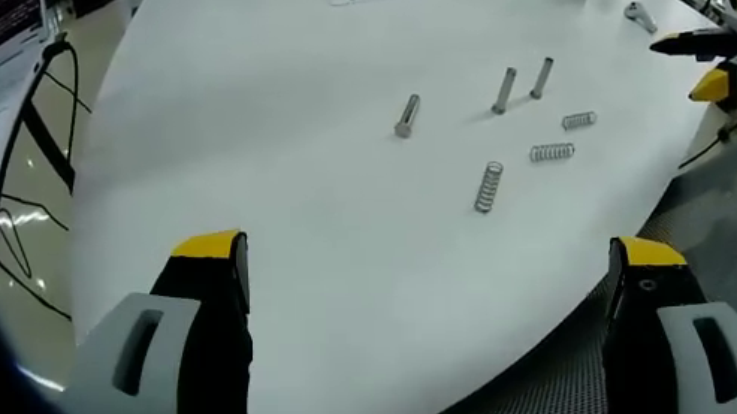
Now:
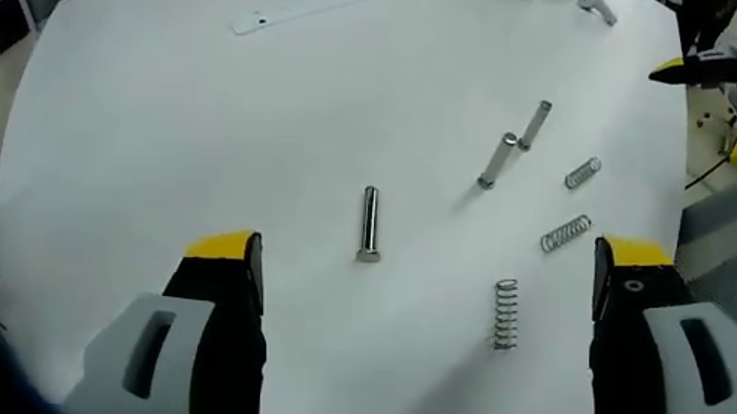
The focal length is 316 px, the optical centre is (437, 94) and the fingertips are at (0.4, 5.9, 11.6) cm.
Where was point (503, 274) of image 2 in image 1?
[495, 164]
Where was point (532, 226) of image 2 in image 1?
[527, 142]
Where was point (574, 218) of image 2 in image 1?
[562, 143]
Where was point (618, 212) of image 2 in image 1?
[607, 158]
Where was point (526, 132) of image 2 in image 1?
[537, 83]
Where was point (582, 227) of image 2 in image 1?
[567, 153]
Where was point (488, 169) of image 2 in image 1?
[499, 98]
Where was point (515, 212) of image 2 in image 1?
[515, 132]
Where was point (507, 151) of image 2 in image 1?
[510, 81]
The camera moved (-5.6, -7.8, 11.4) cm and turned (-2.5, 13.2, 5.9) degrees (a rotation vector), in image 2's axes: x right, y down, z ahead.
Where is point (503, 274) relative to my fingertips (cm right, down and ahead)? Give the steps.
Match in image 1: (495, 164)
Lens distortion: too large to triangulate
Estimated depth: about 20.3 cm
Right of the camera: about 4.8 cm
Down from the camera: about 13.3 cm
From the fingertips = (right, down, depth) - fingertips = (4.8, 13.3, 20.3) - (0.4, 5.9, 11.6) = (4.4, 7.4, 8.7) cm
Would closing now pinch that exact spot? no
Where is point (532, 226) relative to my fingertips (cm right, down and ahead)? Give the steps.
Match in image 1: (527, 142)
Lens distortion: too large to triangulate
Estimated depth: about 24.2 cm
Right of the camera: about 8.0 cm
Down from the camera: about 11.2 cm
From the fingertips = (right, down, depth) - fingertips = (8.0, 11.2, 24.2) - (0.4, 5.9, 11.6) = (7.6, 5.3, 12.6) cm
Would closing now pinch that exact spot? no
